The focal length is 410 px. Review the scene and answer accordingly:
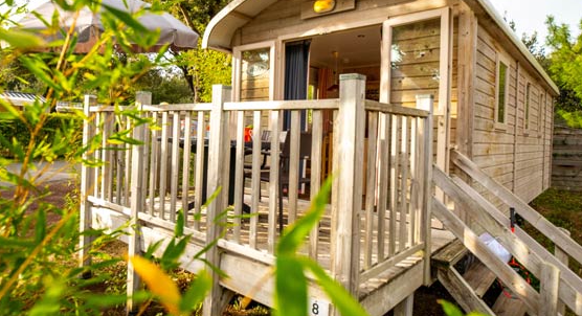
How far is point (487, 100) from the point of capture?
16.2 ft

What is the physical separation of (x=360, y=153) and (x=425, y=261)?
126 centimetres

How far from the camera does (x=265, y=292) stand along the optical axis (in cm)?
260

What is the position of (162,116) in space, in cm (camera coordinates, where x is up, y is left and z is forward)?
(34, 104, 328)

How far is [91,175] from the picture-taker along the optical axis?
175 inches

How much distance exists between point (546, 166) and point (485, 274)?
384 inches

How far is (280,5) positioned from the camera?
558 centimetres

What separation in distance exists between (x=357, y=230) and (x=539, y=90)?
9.76 metres

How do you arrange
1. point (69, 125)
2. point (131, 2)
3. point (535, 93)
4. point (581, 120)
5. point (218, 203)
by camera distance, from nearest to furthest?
point (69, 125), point (218, 203), point (131, 2), point (535, 93), point (581, 120)

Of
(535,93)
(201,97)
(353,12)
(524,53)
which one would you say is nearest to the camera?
(353,12)

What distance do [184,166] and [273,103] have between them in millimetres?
782

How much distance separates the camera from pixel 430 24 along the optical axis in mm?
4257

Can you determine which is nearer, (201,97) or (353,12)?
(353,12)

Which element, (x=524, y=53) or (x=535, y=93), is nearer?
(x=524, y=53)

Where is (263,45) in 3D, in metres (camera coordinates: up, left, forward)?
(1.60, 0.40, 5.78)

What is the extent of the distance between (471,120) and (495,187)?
0.70 m

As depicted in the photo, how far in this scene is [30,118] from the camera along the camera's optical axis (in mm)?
755

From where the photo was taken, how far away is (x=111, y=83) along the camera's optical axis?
79 cm

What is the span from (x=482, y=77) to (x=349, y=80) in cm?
311

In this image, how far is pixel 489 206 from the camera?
3461 millimetres

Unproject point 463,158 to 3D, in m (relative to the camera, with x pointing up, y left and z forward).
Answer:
(0.00, -1.68, 4.08)

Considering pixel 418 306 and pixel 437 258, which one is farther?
pixel 418 306

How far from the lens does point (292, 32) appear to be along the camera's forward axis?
5.46 m
